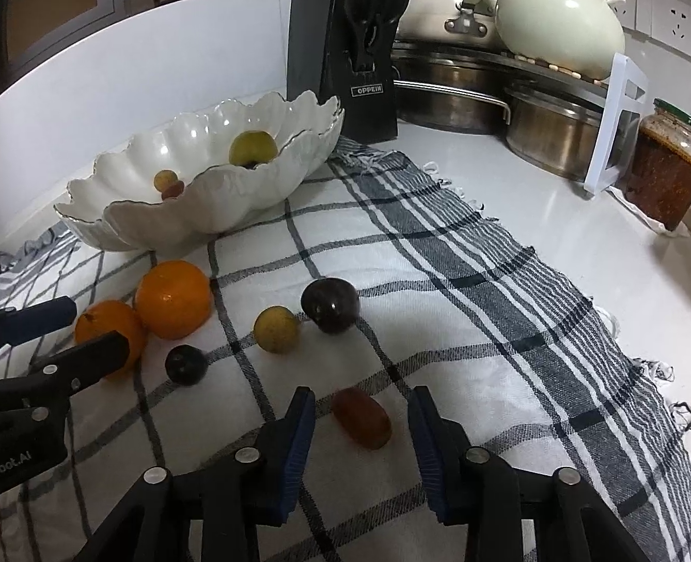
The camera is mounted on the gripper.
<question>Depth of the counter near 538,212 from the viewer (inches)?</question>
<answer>9.7</answer>
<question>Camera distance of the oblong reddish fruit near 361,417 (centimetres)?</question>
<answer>11.8</answer>
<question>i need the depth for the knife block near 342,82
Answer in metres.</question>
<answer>0.305</answer>
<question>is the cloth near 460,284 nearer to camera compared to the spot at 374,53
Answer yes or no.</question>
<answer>Yes</answer>
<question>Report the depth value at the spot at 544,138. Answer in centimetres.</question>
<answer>29.7</answer>
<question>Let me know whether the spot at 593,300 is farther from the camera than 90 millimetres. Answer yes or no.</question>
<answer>Yes</answer>
